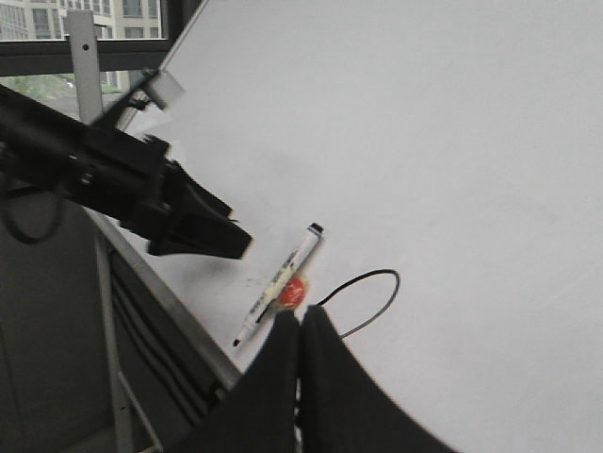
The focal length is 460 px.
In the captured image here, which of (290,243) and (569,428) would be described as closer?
(569,428)

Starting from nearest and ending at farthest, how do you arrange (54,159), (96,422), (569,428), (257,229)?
(569,428) → (54,159) → (257,229) → (96,422)

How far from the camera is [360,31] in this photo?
514 millimetres

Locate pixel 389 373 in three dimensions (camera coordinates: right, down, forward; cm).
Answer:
(6.7, 12.3, 36.5)

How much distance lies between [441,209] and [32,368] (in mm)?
1074

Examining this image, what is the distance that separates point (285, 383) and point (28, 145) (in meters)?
0.30

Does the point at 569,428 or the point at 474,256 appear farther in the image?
the point at 474,256

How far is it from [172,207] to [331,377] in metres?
0.29

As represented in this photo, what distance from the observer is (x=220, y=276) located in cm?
52.2

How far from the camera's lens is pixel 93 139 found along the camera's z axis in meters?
0.33

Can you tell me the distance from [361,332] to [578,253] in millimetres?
174

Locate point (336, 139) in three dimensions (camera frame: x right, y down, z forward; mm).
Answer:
(33, -81, 484)

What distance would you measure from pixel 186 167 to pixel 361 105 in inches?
11.02

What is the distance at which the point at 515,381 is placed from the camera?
30.9 cm

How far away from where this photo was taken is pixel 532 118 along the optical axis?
36.1 centimetres

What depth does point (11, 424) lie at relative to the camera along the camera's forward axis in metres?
1.09

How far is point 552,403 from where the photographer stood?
11.51 inches

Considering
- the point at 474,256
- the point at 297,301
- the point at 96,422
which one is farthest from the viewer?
the point at 96,422

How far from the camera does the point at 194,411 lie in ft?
2.14

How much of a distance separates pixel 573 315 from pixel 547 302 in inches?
0.66

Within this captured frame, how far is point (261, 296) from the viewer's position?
1.443 ft

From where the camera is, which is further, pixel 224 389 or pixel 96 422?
pixel 96 422

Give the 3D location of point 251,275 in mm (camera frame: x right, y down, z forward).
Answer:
(-58, 63, 495)
